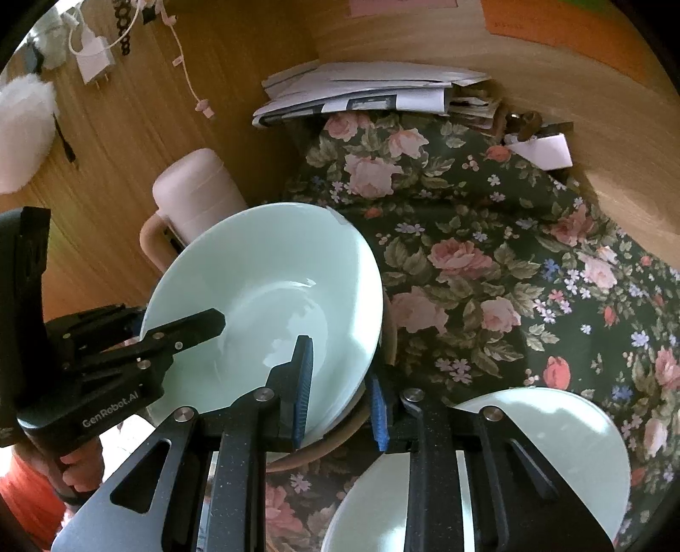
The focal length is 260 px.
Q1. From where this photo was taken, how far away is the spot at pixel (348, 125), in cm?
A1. 22.0 cm.

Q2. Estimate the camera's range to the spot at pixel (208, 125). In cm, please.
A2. 24.1 cm.

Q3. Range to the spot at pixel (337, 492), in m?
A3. 0.124 m.

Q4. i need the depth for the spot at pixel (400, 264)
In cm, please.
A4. 23.5 cm.

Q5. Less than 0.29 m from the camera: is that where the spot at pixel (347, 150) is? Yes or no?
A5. Yes.

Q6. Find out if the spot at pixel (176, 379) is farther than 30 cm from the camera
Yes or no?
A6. No.

